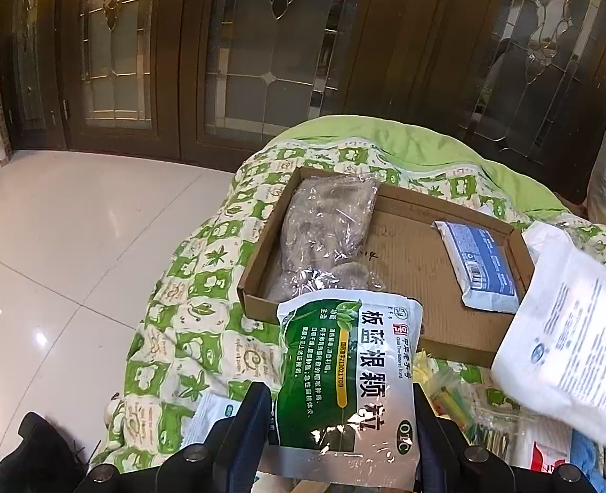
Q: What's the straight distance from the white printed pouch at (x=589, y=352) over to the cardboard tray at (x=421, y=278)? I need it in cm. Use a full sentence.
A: The segment joining the white printed pouch at (x=589, y=352) and the cardboard tray at (x=421, y=278) has a length of 20.6 centimetres.
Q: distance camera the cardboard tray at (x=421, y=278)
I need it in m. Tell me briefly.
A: The depth of the cardboard tray at (x=421, y=278) is 0.332 metres.
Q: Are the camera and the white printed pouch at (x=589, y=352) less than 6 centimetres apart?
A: nope
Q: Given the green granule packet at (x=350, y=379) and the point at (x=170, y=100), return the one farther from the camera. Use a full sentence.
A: Between the point at (x=170, y=100) and the green granule packet at (x=350, y=379), the one that lies farther from the camera is the point at (x=170, y=100).
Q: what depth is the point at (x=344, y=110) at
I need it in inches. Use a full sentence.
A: The camera is separated from the point at (x=344, y=110) by 42.8 inches.
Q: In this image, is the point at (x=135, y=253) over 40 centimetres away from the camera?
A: yep
